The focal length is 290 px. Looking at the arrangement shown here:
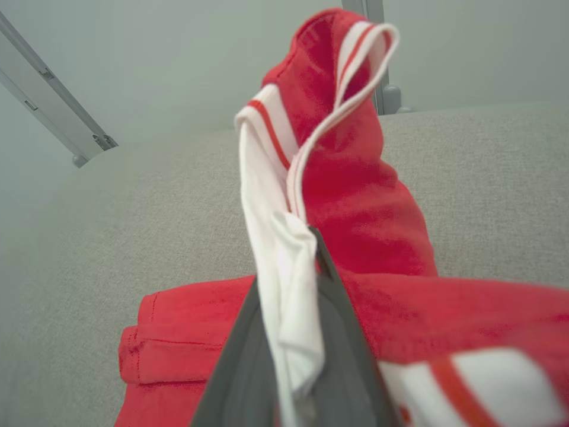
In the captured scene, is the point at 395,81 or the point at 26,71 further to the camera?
the point at 26,71

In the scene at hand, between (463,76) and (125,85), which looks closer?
(463,76)

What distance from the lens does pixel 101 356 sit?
276 millimetres

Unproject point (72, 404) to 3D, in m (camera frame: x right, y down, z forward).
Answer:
(-0.195, 0.176, 0.258)

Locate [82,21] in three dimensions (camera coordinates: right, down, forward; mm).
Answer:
(-475, -453, 657)

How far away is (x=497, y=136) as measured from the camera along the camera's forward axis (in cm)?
28.6

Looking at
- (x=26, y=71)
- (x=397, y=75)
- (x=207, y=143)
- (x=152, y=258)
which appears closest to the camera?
(x=152, y=258)

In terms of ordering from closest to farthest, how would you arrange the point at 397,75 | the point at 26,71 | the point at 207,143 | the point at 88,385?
1. the point at 88,385
2. the point at 207,143
3. the point at 397,75
4. the point at 26,71

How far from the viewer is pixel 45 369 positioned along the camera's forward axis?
0.29 metres

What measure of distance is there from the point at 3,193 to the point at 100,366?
73.0cm

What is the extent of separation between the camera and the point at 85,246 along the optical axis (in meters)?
0.39

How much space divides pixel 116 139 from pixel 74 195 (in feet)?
1.82

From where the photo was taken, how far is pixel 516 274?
0.20 m

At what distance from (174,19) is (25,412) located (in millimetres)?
694

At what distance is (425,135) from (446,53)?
1.069ft

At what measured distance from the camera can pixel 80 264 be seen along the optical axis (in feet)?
1.22

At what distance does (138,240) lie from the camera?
363 millimetres

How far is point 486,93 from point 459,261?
500 mm

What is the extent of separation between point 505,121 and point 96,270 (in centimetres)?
49.4

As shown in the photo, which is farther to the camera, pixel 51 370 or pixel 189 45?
pixel 189 45

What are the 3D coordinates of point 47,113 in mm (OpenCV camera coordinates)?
(-696, -294, 828)

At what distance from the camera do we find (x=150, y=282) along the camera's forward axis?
31.3 centimetres

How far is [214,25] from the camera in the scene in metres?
0.59
